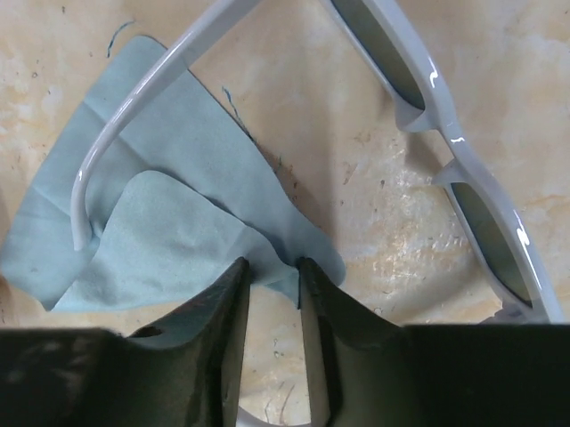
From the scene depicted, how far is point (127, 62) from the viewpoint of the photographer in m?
0.135

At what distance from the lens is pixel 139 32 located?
0.434ft

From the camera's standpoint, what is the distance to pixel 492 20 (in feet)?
0.394

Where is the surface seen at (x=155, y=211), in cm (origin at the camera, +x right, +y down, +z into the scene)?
(-5.5, -0.2, 14.9)

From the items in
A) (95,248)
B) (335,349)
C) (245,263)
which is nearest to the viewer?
(335,349)

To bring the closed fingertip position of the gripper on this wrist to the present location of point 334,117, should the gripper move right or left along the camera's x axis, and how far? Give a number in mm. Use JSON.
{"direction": "right", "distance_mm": 23}

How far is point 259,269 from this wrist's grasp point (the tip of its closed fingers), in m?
0.008

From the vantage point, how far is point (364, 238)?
14.6 centimetres

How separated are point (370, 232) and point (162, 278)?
0.307 ft

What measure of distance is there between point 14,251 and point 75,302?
0.128ft

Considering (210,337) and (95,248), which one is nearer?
(210,337)

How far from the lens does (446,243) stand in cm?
14.3

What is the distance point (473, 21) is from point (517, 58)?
0.021 m

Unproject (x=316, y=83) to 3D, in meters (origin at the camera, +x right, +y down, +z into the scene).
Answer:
(0.012, -0.050, 0.131)

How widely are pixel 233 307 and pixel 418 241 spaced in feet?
0.284

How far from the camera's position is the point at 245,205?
146 millimetres

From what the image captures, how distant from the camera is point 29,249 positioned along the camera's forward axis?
16.3 centimetres

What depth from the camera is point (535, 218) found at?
5.40 inches

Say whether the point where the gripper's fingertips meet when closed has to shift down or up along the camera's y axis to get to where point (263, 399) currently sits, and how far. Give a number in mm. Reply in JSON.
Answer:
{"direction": "down", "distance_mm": 72}

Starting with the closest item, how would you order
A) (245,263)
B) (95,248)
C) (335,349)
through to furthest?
1. (335,349)
2. (245,263)
3. (95,248)

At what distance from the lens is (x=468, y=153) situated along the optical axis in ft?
0.329

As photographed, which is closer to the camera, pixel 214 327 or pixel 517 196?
pixel 214 327

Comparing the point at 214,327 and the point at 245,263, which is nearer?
the point at 214,327

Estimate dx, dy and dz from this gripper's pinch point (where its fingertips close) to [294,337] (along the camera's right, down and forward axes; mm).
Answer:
(8, 37, 14)

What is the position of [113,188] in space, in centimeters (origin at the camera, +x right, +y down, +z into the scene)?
(-7.3, -1.2, 14.7)

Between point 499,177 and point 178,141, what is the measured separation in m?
0.127
